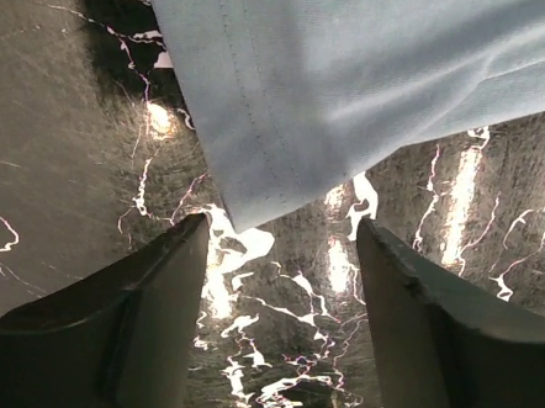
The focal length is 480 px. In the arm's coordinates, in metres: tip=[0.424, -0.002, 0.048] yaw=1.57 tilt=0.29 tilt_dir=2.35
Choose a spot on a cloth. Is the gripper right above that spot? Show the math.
Cloth: at (355, 12)
Going straight down, the gripper lands at: (267, 177)
Gap right in the picture: about 0.025 m
Gap up in the picture: about 0.059 m
Picture right, in the arm's axes = (cos(yaw), sin(yaw)) = (cos(1.57), sin(1.57)) = (0.001, 1.000)
Picture up, in the arm's axes = (-sin(yaw), cos(yaw)) = (-1.000, 0.001)
Move = gap right * picture right + gap up * picture up = 0.025 * (0.001, 1.000) + 0.059 * (-1.000, 0.001) = (-0.059, 0.025) m
New position = tip + move = (0.424, -0.002) + (-0.059, 0.025) = (0.365, 0.023) m
Distance to move = sqrt((-0.059)^2 + 0.025^2) = 0.064 m
Lined up (within 0.02 m)? 0.064 >= 0.02, so no
